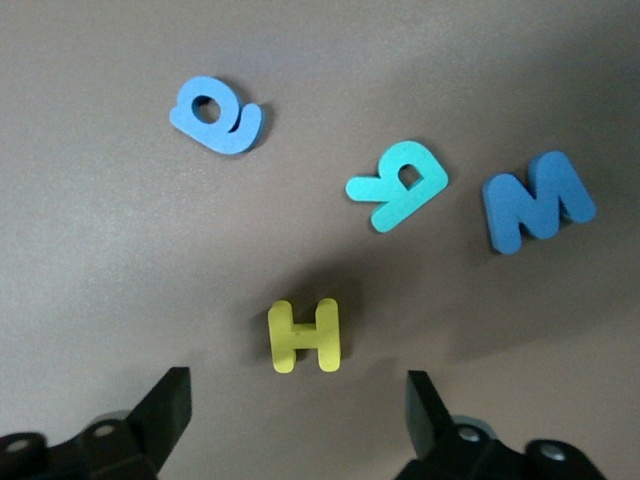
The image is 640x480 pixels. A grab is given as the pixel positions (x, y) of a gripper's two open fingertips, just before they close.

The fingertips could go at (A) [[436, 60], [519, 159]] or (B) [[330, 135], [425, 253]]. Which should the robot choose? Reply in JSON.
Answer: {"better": "B", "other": "misses"}

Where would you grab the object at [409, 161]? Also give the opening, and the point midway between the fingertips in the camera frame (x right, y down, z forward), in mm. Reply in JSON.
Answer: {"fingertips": [[354, 134], [433, 229]], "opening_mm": 48, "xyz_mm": [28, -24, 149]}

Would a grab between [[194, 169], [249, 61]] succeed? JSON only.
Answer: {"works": true}

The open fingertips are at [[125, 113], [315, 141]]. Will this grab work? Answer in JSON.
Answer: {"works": true}

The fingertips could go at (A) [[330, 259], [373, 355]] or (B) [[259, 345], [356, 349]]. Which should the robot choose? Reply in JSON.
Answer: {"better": "B", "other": "slips"}

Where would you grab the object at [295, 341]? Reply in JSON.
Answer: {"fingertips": [[246, 332], [365, 331]]}

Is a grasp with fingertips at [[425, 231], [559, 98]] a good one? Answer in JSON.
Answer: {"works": false, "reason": "slips"}

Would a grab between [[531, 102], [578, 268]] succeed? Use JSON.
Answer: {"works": true}

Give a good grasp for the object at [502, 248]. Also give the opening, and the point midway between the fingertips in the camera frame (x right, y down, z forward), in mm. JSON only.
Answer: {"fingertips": [[504, 137], [551, 259]], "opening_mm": 52, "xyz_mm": [79, -17, 148]}

